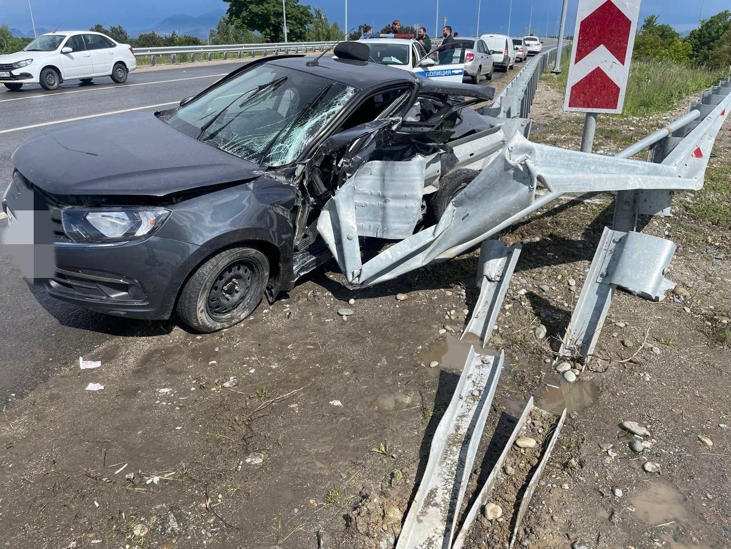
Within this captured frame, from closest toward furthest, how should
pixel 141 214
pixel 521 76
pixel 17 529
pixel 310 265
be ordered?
pixel 17 529 < pixel 141 214 < pixel 310 265 < pixel 521 76

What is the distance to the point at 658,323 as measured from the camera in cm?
400

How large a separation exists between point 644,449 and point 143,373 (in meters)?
2.90

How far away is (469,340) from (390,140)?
1.79 m

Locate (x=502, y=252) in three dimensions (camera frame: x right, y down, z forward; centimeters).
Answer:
(98, -16, 389)

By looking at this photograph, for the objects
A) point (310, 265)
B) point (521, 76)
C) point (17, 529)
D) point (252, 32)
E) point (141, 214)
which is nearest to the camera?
point (17, 529)

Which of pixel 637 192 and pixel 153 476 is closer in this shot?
pixel 153 476

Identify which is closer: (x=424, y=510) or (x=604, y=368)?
(x=424, y=510)

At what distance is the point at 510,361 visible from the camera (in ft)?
11.8

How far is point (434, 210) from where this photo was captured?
200 inches

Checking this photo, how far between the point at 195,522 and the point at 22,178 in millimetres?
2532

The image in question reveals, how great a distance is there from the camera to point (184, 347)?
3.59m

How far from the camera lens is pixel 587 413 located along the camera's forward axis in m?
3.15

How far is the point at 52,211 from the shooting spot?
3236 millimetres

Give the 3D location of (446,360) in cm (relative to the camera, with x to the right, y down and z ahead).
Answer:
(54, 57, 356)

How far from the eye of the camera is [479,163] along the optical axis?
18.0 feet

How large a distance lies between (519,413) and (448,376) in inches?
19.3

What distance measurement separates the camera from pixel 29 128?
9.36 meters

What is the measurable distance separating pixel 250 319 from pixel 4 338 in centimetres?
160

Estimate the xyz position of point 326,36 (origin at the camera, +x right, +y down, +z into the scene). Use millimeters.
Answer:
(-3946, -23938, 54656)

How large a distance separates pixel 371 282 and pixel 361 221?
492 millimetres

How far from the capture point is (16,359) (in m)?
3.40
